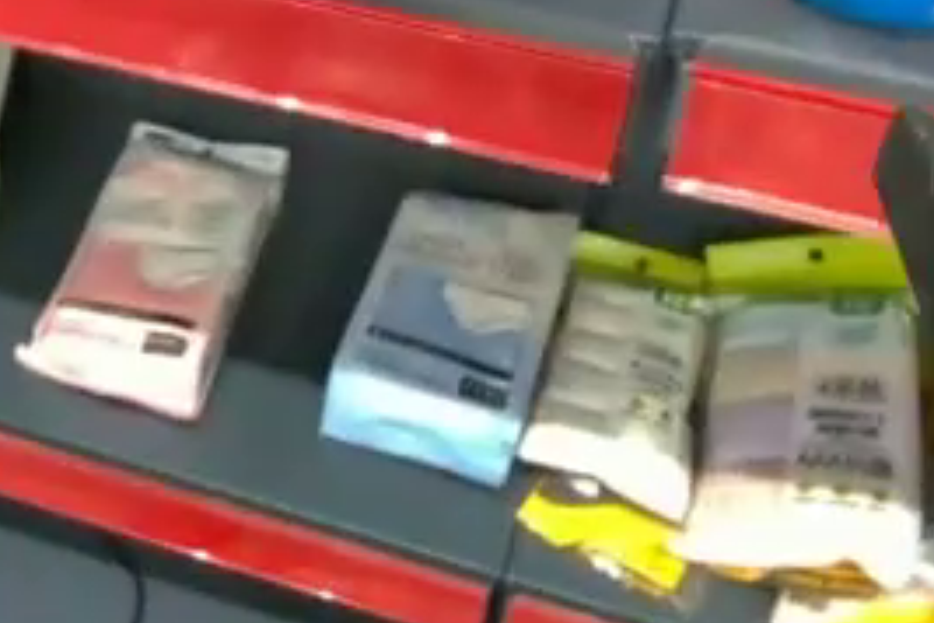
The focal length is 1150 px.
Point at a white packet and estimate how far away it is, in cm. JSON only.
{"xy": [809, 481], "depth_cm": 61.0}
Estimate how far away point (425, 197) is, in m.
0.780
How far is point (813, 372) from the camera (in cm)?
66.3
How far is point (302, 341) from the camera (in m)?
0.756
